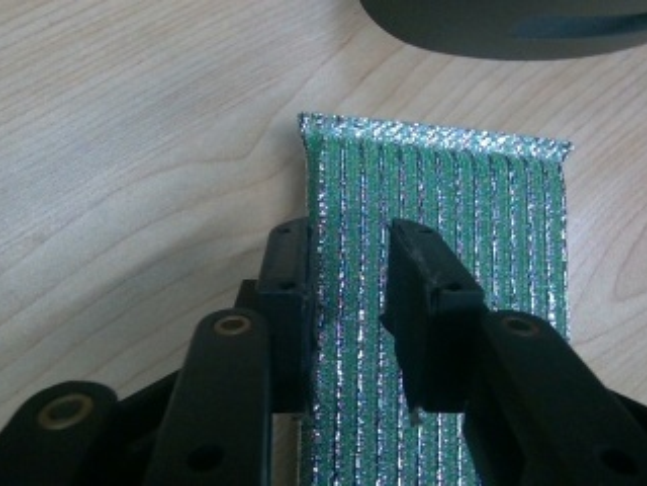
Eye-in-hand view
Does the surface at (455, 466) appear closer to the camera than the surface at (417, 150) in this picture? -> yep
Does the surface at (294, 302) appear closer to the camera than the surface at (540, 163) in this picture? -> yep
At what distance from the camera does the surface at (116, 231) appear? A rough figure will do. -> 133 mm
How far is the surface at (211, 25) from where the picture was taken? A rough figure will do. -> 147 mm
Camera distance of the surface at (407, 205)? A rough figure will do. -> 132 mm
